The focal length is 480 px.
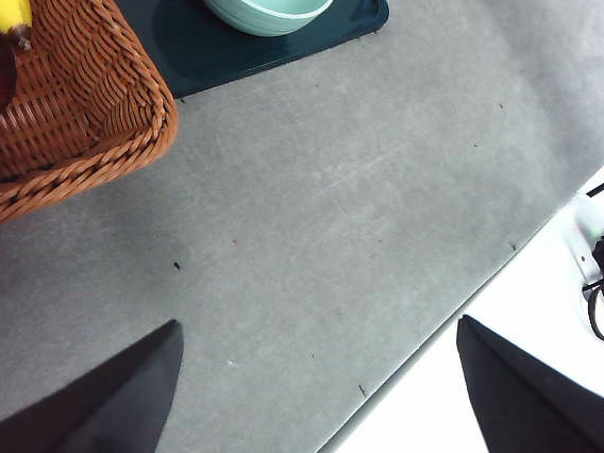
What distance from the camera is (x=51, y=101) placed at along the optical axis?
0.30 meters

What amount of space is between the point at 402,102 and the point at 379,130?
0.154 feet

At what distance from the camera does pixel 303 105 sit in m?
0.40

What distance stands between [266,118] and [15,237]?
0.19 metres

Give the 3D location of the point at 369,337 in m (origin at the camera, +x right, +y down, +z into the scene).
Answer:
(0.051, 0.084, 0.366)

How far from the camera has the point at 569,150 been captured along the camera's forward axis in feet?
1.81

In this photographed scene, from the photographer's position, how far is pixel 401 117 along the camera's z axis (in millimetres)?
448

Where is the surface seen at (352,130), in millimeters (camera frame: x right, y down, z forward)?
(44, -84, 417)

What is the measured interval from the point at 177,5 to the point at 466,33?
0.32m

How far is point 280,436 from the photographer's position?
317 mm

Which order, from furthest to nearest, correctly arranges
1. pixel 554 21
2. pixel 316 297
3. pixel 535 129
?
pixel 554 21 > pixel 535 129 > pixel 316 297

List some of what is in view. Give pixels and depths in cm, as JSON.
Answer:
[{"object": "basket", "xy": [80, 120], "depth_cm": 30.9}]

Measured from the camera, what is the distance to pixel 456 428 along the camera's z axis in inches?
14.80

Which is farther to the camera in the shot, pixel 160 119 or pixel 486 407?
pixel 160 119

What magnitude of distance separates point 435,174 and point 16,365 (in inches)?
13.81

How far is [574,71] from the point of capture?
60.8 cm

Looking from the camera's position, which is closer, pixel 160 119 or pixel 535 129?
pixel 160 119

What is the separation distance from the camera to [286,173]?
1.231ft
